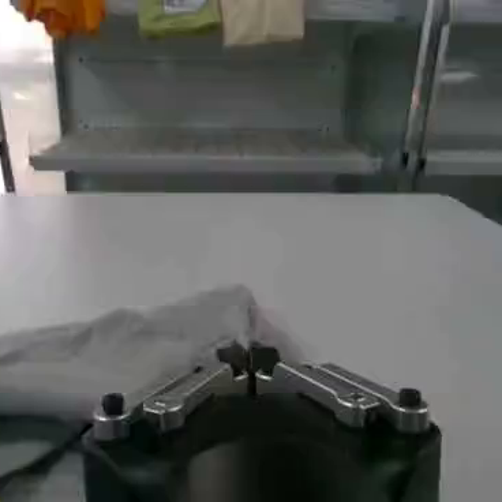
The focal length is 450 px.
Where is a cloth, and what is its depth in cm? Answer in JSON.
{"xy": [262, 21], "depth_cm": 103.5}
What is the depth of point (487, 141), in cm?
142.8
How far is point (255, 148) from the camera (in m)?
1.243
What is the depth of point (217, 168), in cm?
115.4
